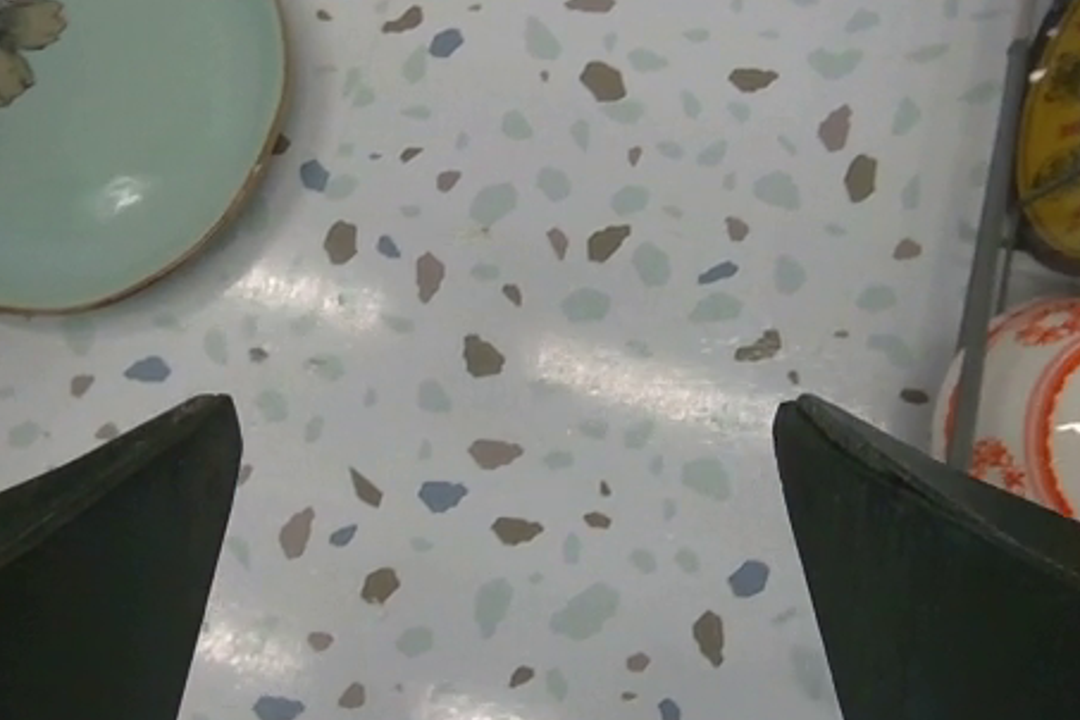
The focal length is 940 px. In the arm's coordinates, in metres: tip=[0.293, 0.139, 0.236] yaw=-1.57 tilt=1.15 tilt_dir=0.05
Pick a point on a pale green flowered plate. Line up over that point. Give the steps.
Pale green flowered plate: pixel (70, 96)
Going straight down, the gripper lands at: (579, 499)
Offset right in the picture ≈ -0.223 m
Offset up in the picture ≈ 0.178 m
Picture right, in the arm's axes = (cos(yaw), sin(yaw)) = (cos(-1.57), sin(-1.57)) = (0.001, -1.000)
Picture up, in the arm's axes = (-sin(yaw), cos(yaw)) = (1.000, 0.001)
Move = offset right × picture right + offset up × picture up = -0.223 × (0.001, -1.000) + 0.178 × (1.000, 0.001) = (0.178, 0.223) m
New position = tip + move = (0.293, 0.139) + (0.178, 0.223) = (0.471, 0.362) m
Distance to move = √(0.178² + 0.223²) = 0.285 m
Lined up before moving (within 0.02 m)? 0.285 ≥ 0.02, so no
